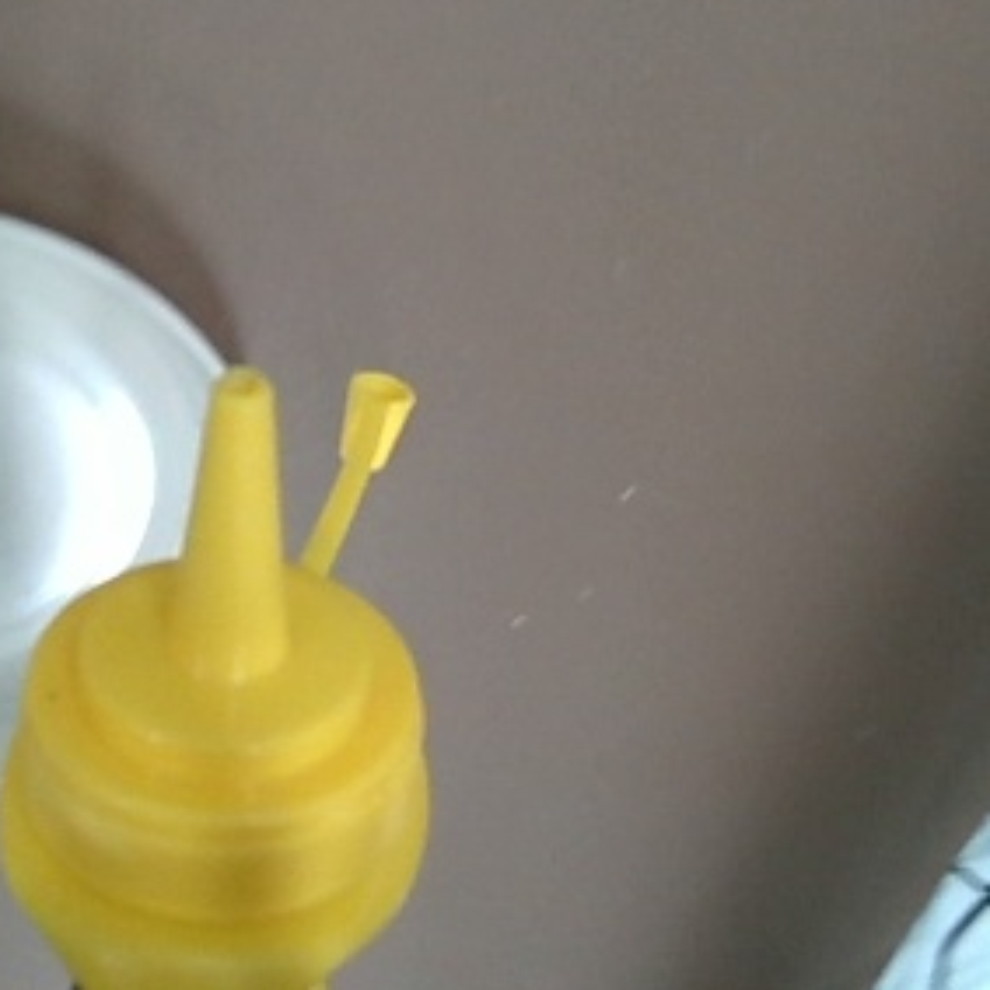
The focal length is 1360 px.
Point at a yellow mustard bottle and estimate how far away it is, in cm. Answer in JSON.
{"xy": [215, 792], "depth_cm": 12.3}
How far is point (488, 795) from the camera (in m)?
0.501
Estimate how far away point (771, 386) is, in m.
0.412
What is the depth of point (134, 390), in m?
0.367
